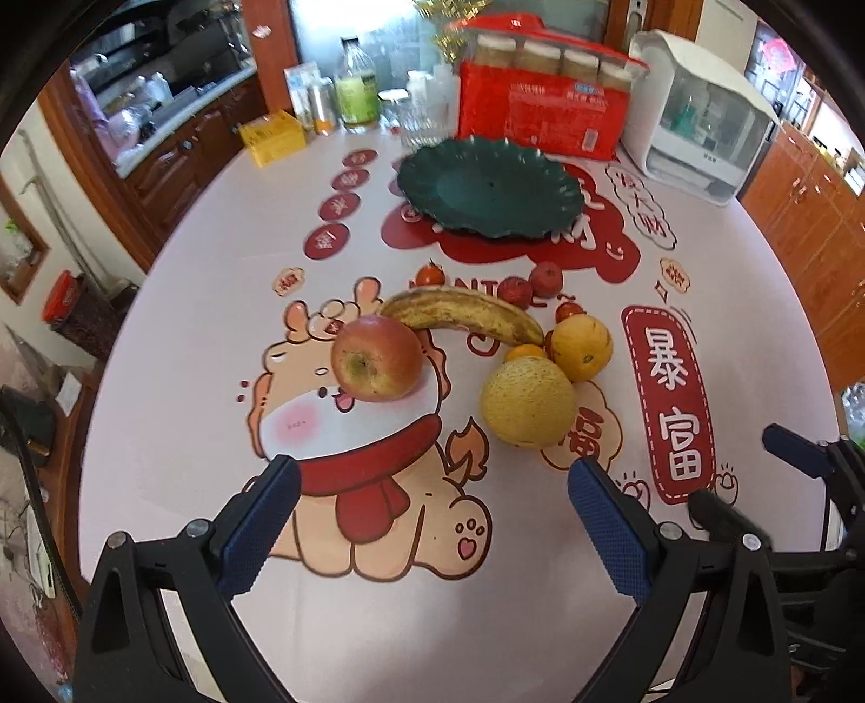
- Hey, how wide's the red apple?
1: 1.7 cm 2: 6.8 cm 3: 0.8 cm 4: 3.4 cm
- 2
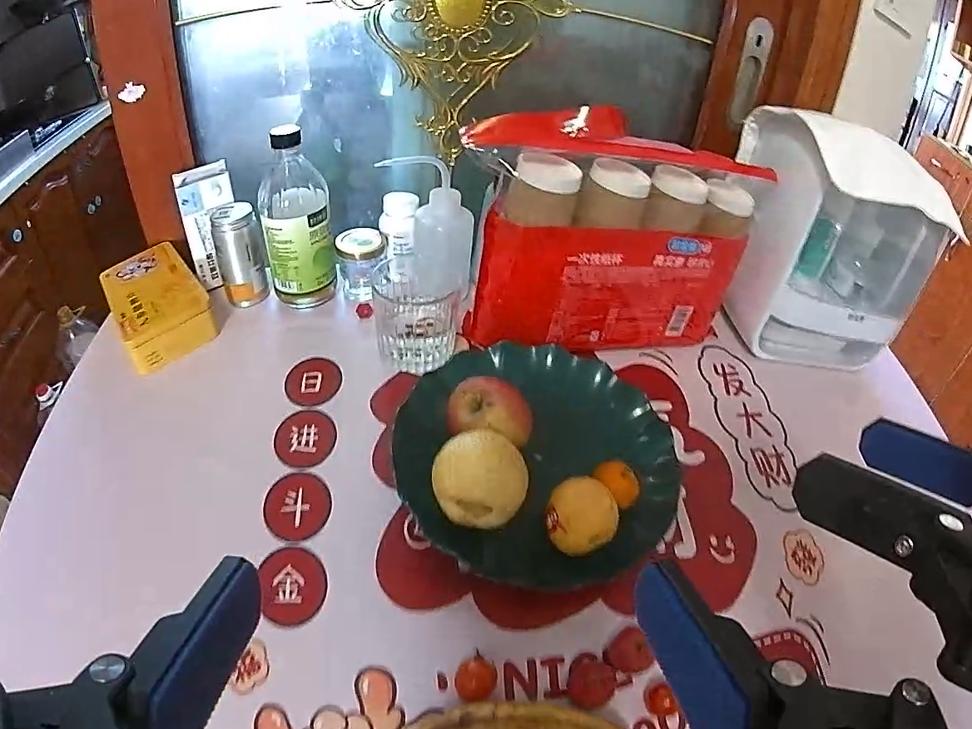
- Hey, how wide's the pear?
1: 11.9 cm 2: 3.6 cm 3: 6.6 cm 4: 2.0 cm
- 3
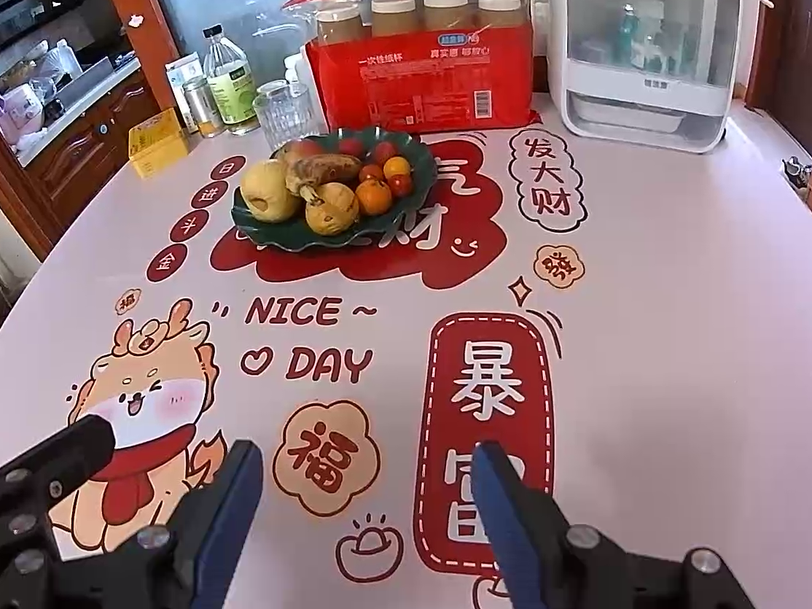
- Hey, how wide's the blotched yellow fruit?
1: 10.5 cm 2: 5.4 cm
- 2
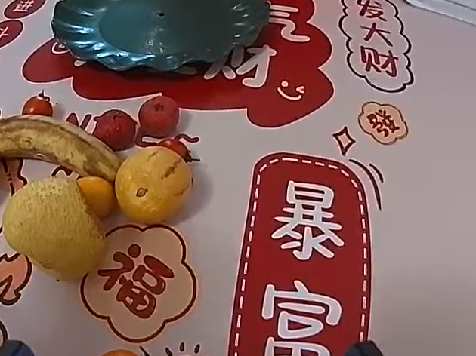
- Hey, how wide's the yellow-orange fruit?
1: 9.4 cm 2: 5.3 cm
- 2
